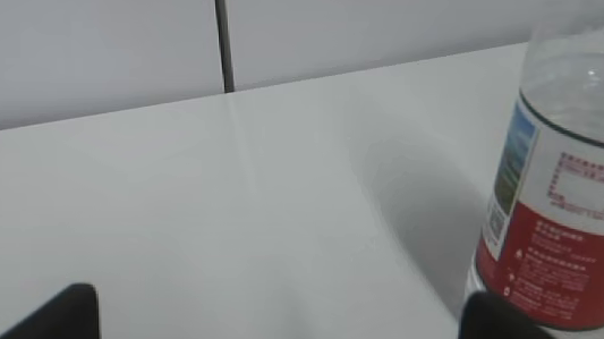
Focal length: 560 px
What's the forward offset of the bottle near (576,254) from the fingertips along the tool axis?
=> About 7.5 cm
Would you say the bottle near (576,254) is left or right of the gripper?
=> Right
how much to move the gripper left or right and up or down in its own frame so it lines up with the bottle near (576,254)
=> Right: 10.5 cm and down: 2.9 cm
